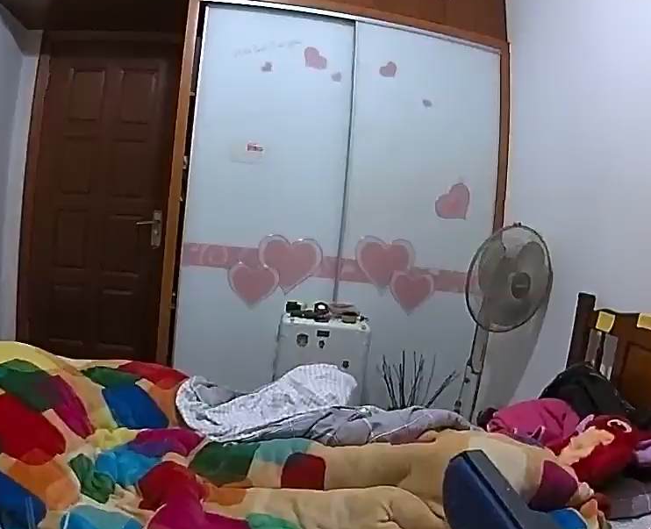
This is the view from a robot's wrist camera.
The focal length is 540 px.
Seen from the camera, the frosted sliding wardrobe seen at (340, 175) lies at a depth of 8 feet.
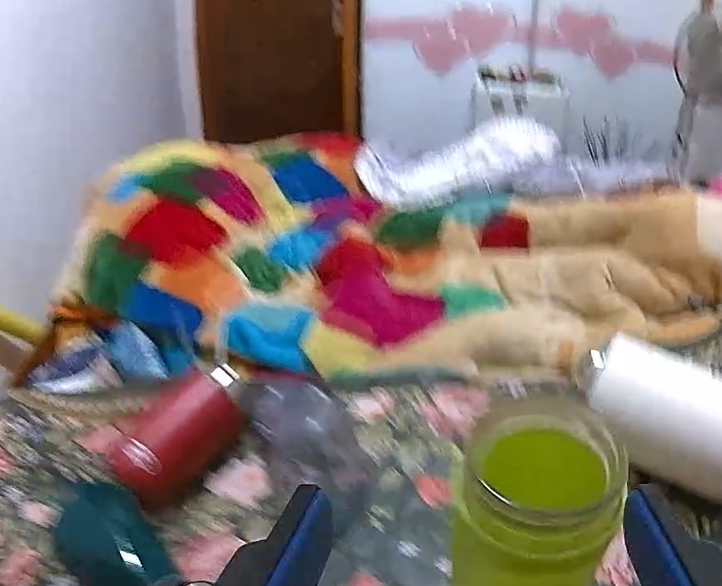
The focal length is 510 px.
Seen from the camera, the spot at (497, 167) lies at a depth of 3 feet.
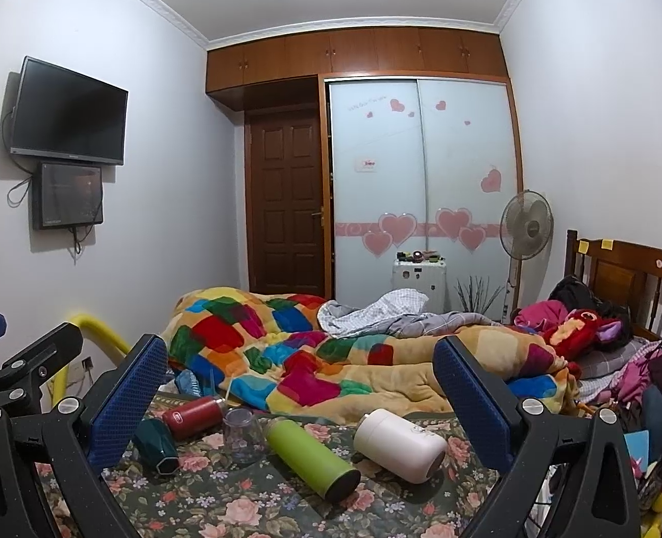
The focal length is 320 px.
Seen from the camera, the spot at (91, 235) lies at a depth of 4 feet.
